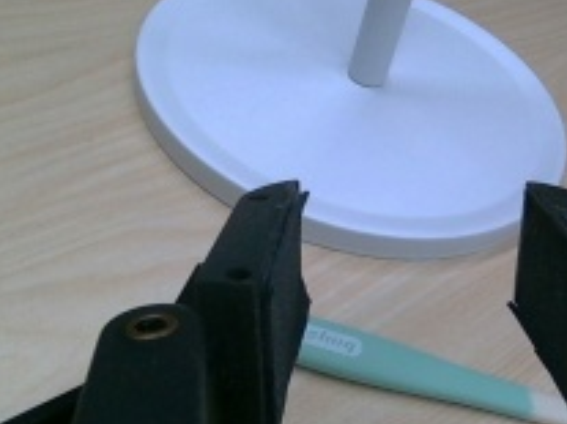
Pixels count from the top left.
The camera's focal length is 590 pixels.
How far away from the viewer does the teal brush handle at (414, 367) sit?
Options: 486 mm | 182 mm | 298 mm | 794 mm
182 mm
Guess how far point (105, 72) is from the lens.
Options: 834 mm | 475 mm | 271 mm | 154 mm
271 mm
how far is the teal brush handle at (414, 367) from point (39, 422) in real life
Options: 18 mm | 36 mm | 132 mm | 68 mm
132 mm
